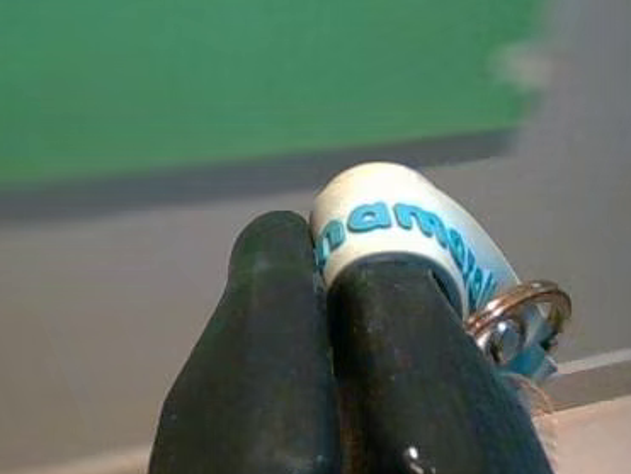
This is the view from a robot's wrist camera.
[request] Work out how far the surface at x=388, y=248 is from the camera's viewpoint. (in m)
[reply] 0.082
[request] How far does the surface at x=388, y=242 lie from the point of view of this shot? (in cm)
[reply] 8.3
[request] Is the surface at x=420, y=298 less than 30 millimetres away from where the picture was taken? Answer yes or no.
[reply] no
